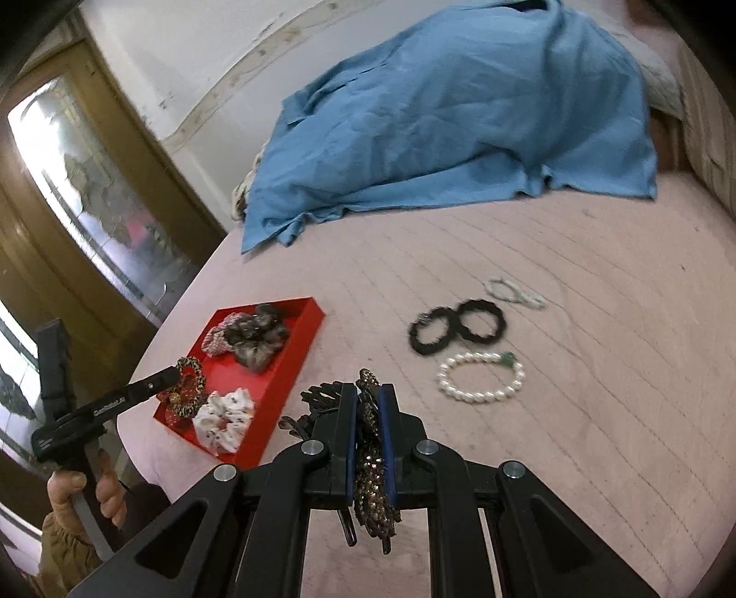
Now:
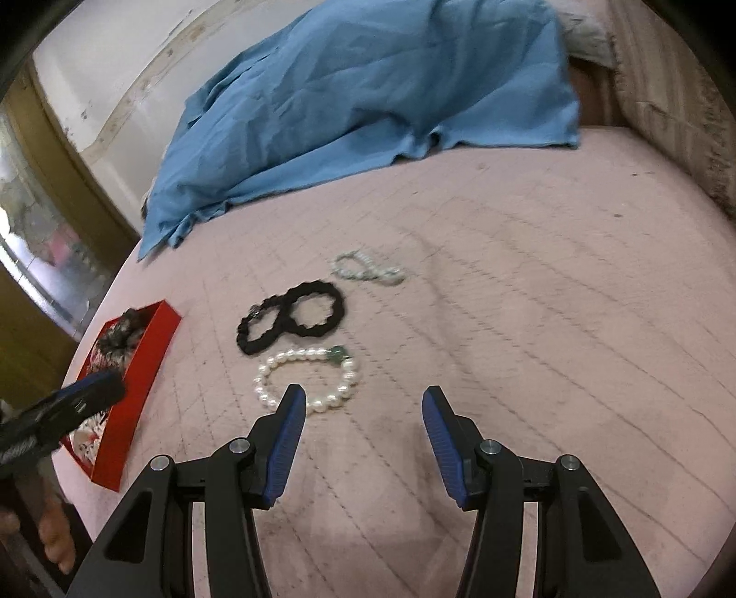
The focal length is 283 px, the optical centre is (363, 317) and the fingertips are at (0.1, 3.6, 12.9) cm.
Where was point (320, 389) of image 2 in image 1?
[497, 383]
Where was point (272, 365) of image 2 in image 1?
[452, 364]
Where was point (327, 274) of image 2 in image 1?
[484, 294]
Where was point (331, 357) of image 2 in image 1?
[503, 360]
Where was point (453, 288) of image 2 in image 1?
[581, 317]
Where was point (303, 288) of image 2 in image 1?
[469, 304]
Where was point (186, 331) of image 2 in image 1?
[334, 329]
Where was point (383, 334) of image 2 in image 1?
[537, 346]
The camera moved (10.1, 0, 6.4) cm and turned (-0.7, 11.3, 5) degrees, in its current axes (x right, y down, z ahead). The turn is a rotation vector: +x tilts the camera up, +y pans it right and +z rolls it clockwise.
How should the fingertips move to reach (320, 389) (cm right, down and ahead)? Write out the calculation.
In image 1: (497, 383)
Lens distortion: too large to triangulate
Depth ≈ 17.7 cm
Right of the camera = (x - centre x) × depth / focal length = (320 - 363) × 17.7 / 283 = -2.7 cm
Down from the camera = (y - centre y) × depth / focal length = (389 - 317) × 17.7 / 283 = 4.5 cm
Offset = (right, down, depth) - fingertips = (-2.7, 4.5, 17.7) - (0.1, 3.6, 12.9) = (-2.8, 0.9, 4.8) cm
Between the fingers? no
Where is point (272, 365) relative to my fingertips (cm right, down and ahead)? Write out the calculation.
In image 1: (452, 364)
Lens distortion: small
Corrected for the turn = (452, 364) rotated by (0.7, -11.3, -5) degrees = (397, 353)
Shift in x = 397 - 272 = 125 px
Pixels from centre = 397 - 363 = 34 px
Depth = (focal length × move right - pixels from centre × move ahead) / shift = (283 × 10.1 - 34 × 6.4) / 125 = (2858.3 - 217.6) / 125 = 2640.7 / 125 = 21.1 cm
Right of the camera ≈ -7.1 cm
Down from the camera ≈ 3.8 cm
Offset = (right, down, depth) - fingertips = (-7.1, 3.8, 21.1) - (0.1, 3.6, 12.9) = (-7.2, 0.2, 8.2) cm
Between the fingers? no
